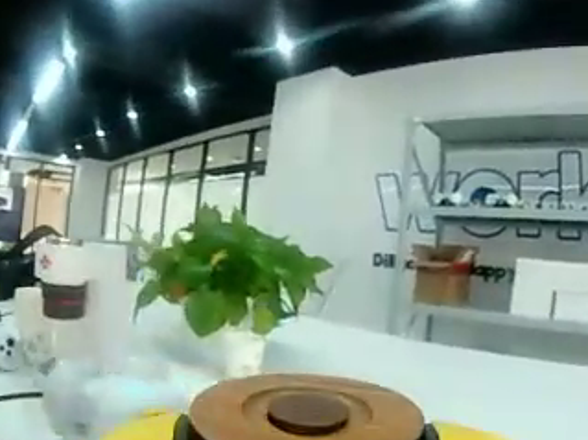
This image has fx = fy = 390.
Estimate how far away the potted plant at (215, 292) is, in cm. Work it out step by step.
Real size ≈ 21.4 cm
Edge pixels: (191, 329), (257, 229)
Size in pixels = √((257 - 191)² + (329 - 229)²) = 120 px
Depth = focal length × real size / size in pixels = 390 × 21.4 / 120 = 69.5 cm
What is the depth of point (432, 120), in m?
2.203
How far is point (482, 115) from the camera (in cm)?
203.7
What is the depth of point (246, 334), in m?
0.619
